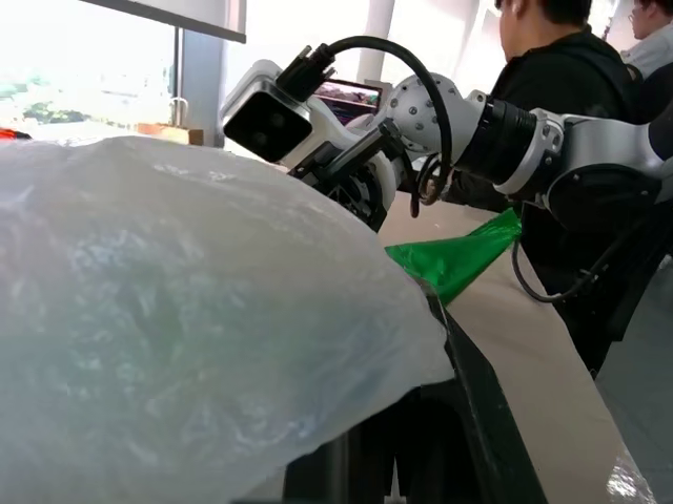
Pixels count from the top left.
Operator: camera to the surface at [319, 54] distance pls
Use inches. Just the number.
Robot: 7.9
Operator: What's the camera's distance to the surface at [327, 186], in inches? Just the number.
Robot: 8.3
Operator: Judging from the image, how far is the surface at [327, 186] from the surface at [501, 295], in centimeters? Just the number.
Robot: 21.0
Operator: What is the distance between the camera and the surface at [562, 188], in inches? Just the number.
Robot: 10.9
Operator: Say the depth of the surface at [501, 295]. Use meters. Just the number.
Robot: 0.347
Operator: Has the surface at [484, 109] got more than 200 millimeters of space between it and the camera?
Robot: yes
